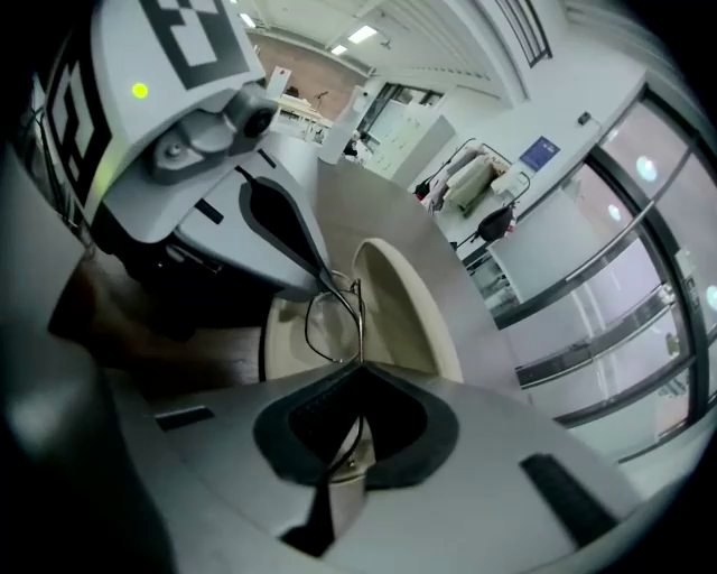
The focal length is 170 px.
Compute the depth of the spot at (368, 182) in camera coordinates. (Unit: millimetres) Approx. 430 mm
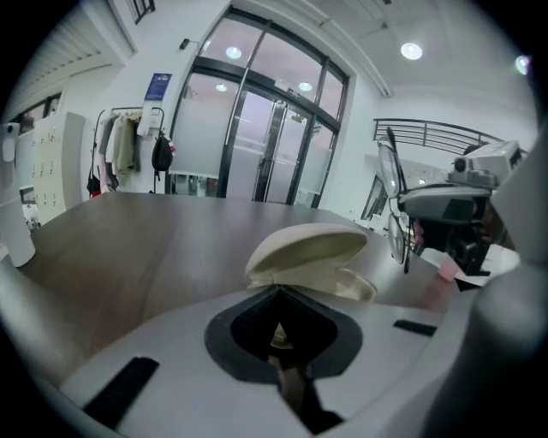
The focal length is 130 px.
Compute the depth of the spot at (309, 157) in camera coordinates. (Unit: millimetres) Approx. 2643 mm
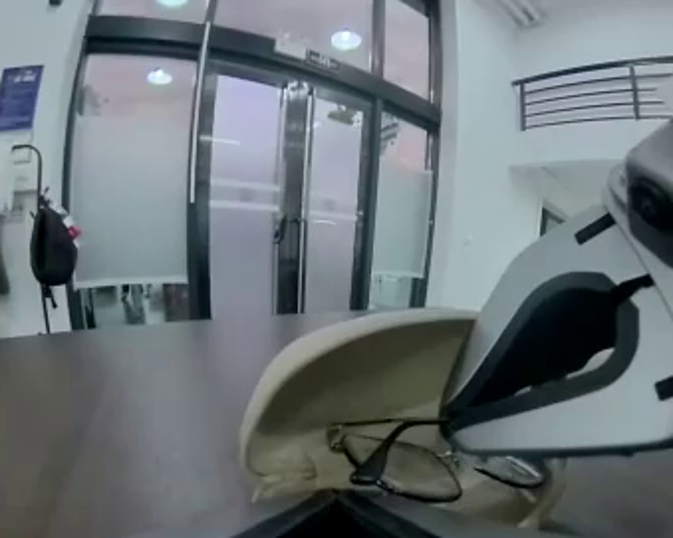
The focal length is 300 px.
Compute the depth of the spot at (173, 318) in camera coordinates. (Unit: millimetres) Approx. 2137 mm
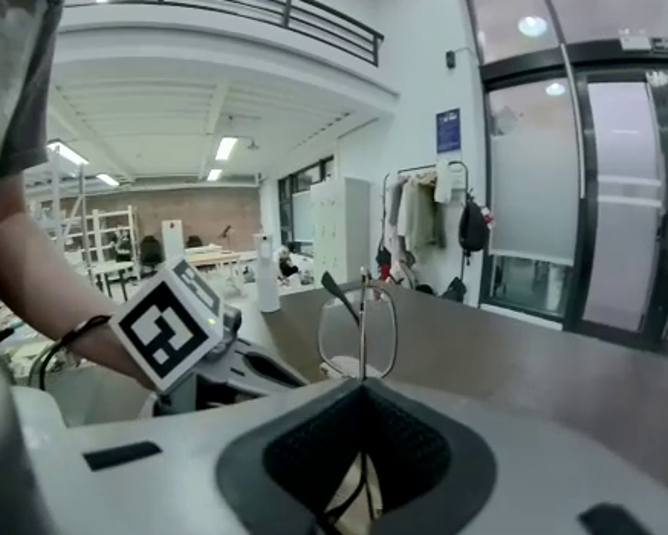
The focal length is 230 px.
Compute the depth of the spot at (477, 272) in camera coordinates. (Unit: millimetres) Approx. 2060 mm
